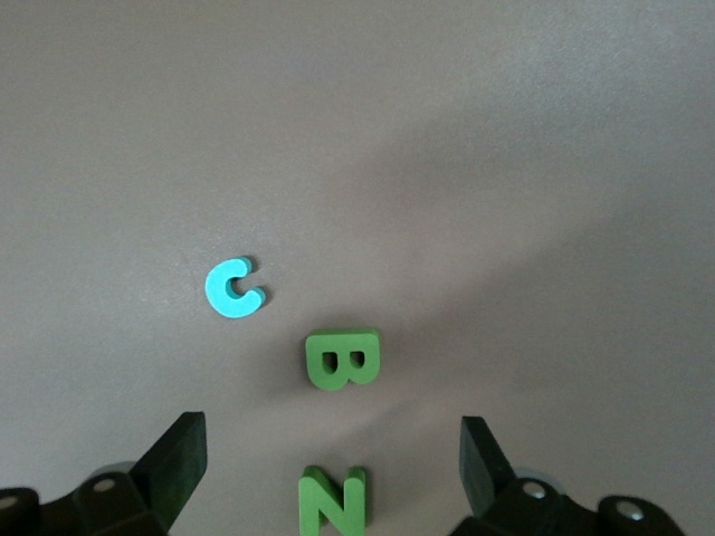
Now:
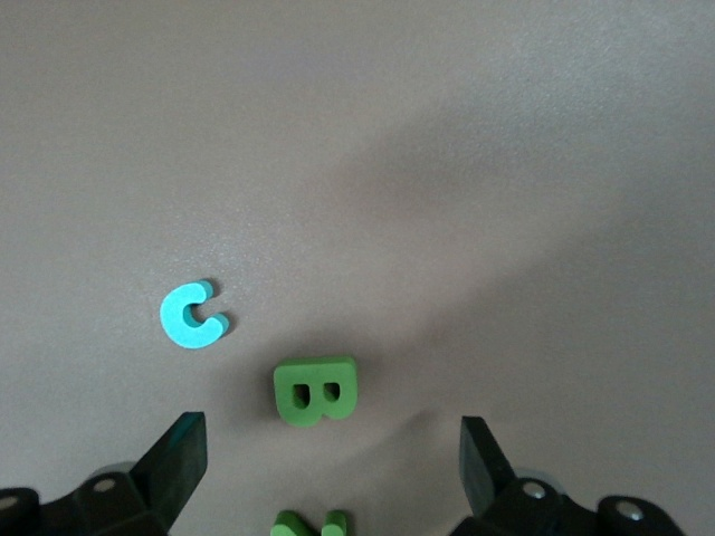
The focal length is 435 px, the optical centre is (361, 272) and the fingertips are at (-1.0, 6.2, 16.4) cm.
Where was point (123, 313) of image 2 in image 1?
[170, 285]
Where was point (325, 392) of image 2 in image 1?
[351, 360]
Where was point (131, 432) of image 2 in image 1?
[174, 392]
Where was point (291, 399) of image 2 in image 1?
[320, 365]
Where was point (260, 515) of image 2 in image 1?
[289, 469]
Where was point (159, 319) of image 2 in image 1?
[203, 291]
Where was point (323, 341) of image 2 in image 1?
[350, 313]
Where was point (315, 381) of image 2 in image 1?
[342, 349]
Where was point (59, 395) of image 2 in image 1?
[110, 357]
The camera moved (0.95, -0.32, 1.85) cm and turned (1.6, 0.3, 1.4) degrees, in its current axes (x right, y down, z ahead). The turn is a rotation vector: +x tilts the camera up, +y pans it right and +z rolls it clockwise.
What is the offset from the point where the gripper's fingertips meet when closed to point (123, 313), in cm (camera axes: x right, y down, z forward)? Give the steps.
Match in image 1: (170, 285)
Lens distortion: small
With the camera's turn undone = (170, 285) rotated by (-1.6, -0.3, -1.4) degrees = (168, 302)
Shift in x = 168 − 123 = 45 px
Pixels from centre = 168 − 361 = -193 px
Depth = (focal length × move right − pixels from centre × move ahead) / shift = (435 × 0.95 − (-193) × 1.85) / 45 = (413.25 − (-357.05)) / 45 = 770.3 / 45 = 17.1 cm
Right of the camera = (x − centre x) × depth / focal length = (123 − 361) × 17.1 / 435 = -9.4 cm
Down from the camera = (y − centre y) × depth / focal length = (313 − 272) × 17.1 / 435 = 1.6 cm
From the fingertips = (right, down, depth) − fingertips = (-9.4, 1.6, 17.1) − (-1.0, 6.2, 16.4) = (-8.4, -4.6, 0.7) cm
Would the fingertips close on that exact spot? no
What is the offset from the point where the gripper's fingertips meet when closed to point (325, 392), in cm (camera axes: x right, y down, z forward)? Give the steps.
Match in image 1: (351, 360)
Lens distortion: small
With the camera's turn undone = (351, 360) rotated by (-1.6, -0.3, -1.4) degrees = (351, 373)
Shift in x = 351 − 325 = 26 px
Pixels from centre = 351 − 361 = -10 px
Depth = (focal length × move right − pixels from centre × move ahead) / shift = (435 × 0.95 − (-10) × 1.85) / 26 = (413.25 − (-18.5)) / 26 = 431.75 / 26 = 16.6 cm
Right of the camera = (x − centre x) × depth / focal length = (325 − 361) × 16.6 / 435 = -1.4 cm
Down from the camera = (y − centre y) × depth / focal length = (392 − 272) × 16.6 / 435 = 4.6 cm
From the fingertips = (right, down, depth) − fingertips = (-1.4, 4.6, 16.6) − (-1.0, 6.2, 16.4) = (-0.4, -1.6, 0.2) cm
Would the fingertips close on that exact spot? maybe
